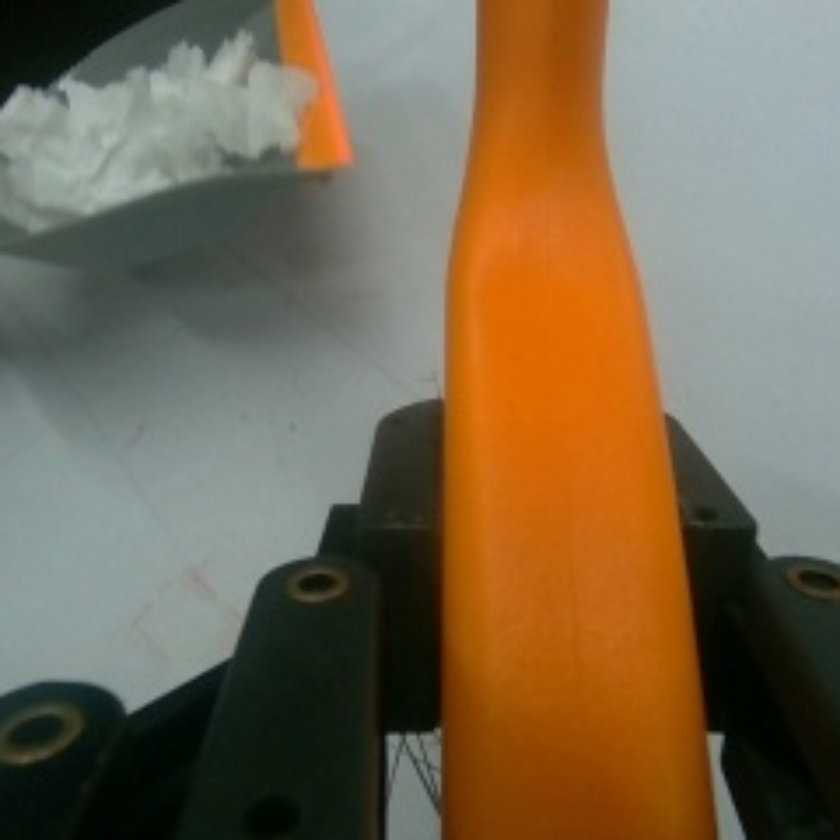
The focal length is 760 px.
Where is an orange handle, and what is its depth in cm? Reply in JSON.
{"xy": [575, 729], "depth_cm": 6.5}
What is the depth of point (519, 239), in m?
0.092
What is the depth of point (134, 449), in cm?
28.5
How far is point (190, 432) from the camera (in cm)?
28.3
